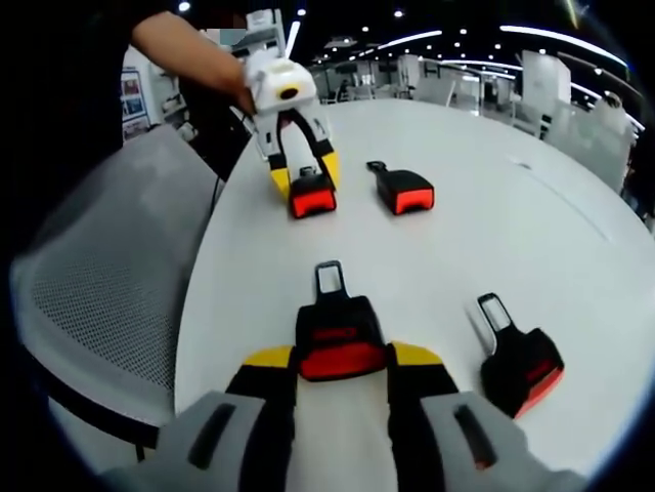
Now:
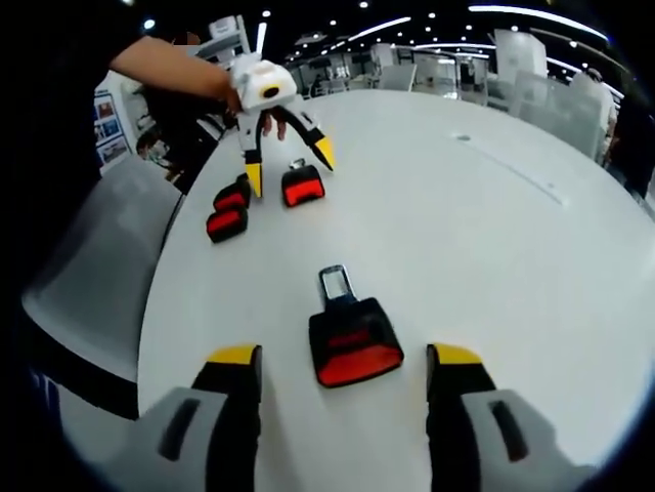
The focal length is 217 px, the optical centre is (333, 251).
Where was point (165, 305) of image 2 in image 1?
[220, 333]
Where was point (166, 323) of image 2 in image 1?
[227, 362]
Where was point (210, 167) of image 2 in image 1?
[250, 156]
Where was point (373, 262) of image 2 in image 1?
[506, 292]
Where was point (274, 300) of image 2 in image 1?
[420, 337]
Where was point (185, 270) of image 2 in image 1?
[249, 281]
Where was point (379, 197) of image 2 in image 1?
[484, 219]
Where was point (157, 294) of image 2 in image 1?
[200, 311]
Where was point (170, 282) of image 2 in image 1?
[223, 296]
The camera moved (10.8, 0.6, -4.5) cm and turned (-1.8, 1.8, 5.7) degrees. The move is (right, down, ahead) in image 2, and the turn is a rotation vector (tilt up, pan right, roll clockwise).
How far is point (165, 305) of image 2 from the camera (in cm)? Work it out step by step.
Match in image 1: (220, 333)
Lens distortion: too large to triangulate
Estimated depth ≈ 19.0 cm
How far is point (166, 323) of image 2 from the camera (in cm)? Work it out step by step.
Match in image 1: (227, 362)
Lens distortion: too large to triangulate
Estimated depth ≈ 17.2 cm
